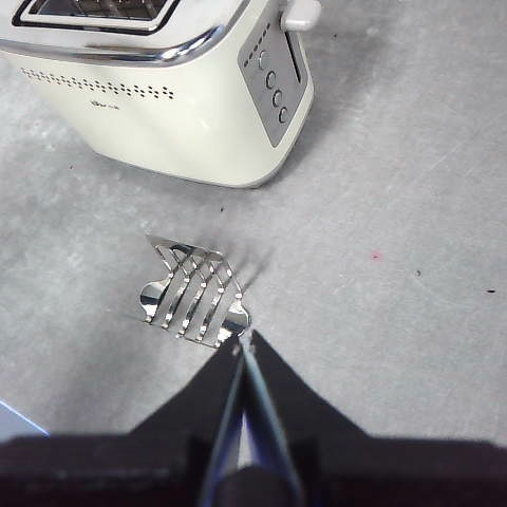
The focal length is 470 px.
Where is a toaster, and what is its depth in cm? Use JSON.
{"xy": [184, 89], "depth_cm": 34.2}
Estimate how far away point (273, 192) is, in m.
0.460
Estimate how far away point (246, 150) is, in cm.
40.8
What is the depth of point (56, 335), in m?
0.465
